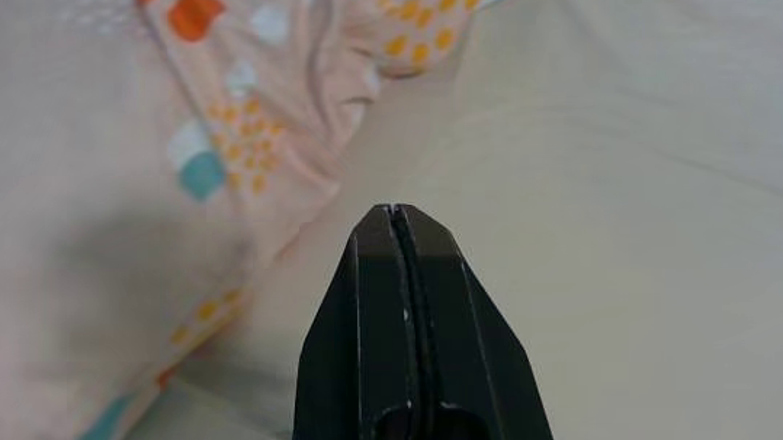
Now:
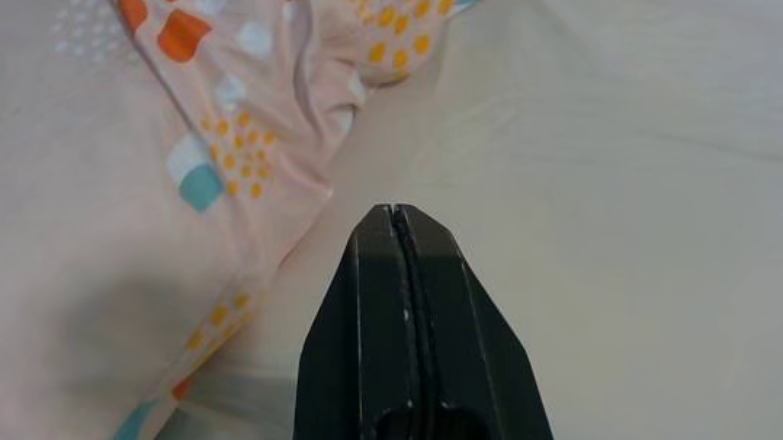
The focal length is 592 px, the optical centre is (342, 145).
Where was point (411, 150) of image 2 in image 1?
[423, 149]
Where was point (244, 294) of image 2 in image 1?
[237, 287]
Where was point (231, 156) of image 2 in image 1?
[236, 145]
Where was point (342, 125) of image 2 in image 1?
[353, 119]
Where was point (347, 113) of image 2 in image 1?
[360, 107]
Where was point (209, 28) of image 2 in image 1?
[223, 7]
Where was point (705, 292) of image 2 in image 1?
[712, 330]
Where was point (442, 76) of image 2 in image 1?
[462, 73]
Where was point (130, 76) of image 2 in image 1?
[136, 52]
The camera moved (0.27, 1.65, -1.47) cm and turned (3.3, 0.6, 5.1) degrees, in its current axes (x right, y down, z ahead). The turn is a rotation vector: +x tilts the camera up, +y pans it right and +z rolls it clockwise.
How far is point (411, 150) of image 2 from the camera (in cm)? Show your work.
Match in image 1: (423, 149)
Lens distortion: small
With the camera's turn undone = (423, 149) rotated by (-3.3, -0.6, -5.1) degrees = (418, 176)
Disparity in y = 176 − 150 = 26 px
Pixels from centre = 176 − 145 = 31 px
Depth = (focal length × move down − pixels from centre × move ahead) / disparity = (592 × 1.65 − 31 × (-1.47)) / 26 = (976.8 − (-45.57)) / 26 = 1022.37 / 26 = 39.3 cm
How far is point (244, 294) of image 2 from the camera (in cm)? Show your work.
Match in image 1: (237, 287)
Lens distortion: small
With the camera's turn undone = (237, 287) rotated by (-3.3, -0.6, -5.1) degrees = (244, 333)
Disparity in y = 333 − 294 = 39 px
Pixels from centre = 333 − 145 = 188 px
Depth = (focal length × move down − pixels from centre × move ahead) / disparity = (592 × 1.65 − 188 × (-1.47)) / 39 = (976.8 − (-276.36)) / 39 = 1253.16 / 39 = 32.1 cm
